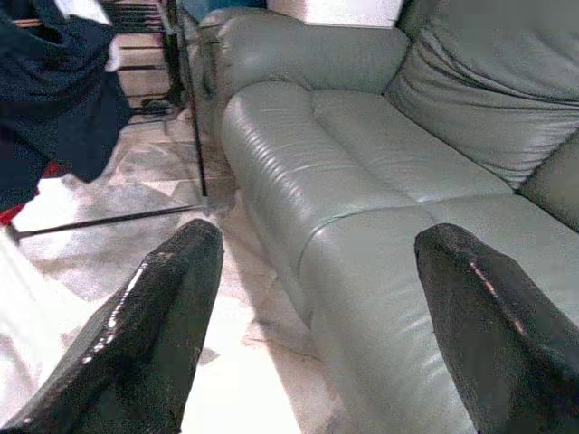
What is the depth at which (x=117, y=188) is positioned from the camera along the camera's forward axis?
130.0 cm

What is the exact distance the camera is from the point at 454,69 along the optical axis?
2.965ft

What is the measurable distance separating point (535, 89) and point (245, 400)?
943 millimetres

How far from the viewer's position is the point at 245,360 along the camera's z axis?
85.4 cm

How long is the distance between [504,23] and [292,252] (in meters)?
0.73

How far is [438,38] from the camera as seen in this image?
3.110ft

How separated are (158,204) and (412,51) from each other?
0.93 metres

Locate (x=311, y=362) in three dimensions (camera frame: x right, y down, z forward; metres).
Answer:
(0.048, 0.339, 0.859)

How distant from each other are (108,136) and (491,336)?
30.68 inches

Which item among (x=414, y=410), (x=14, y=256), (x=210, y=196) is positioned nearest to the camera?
(x=414, y=410)

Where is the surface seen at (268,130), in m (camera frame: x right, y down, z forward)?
(-0.052, -0.199, 0.830)

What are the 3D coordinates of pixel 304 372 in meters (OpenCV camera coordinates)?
(0.030, 0.356, 0.838)

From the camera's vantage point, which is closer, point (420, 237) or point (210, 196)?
point (420, 237)

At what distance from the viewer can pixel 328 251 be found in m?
0.59

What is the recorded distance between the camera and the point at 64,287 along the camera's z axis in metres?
0.96

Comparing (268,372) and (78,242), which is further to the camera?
(78,242)

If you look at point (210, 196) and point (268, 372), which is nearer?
point (268, 372)

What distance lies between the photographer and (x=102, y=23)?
591mm

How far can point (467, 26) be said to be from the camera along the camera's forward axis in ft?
2.92

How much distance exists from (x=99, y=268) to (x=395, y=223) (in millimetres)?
831

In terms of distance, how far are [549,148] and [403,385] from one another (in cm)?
67.8

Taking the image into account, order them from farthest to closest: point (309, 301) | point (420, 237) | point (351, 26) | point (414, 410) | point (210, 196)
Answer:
1. point (210, 196)
2. point (351, 26)
3. point (309, 301)
4. point (414, 410)
5. point (420, 237)

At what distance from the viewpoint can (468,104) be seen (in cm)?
88.5
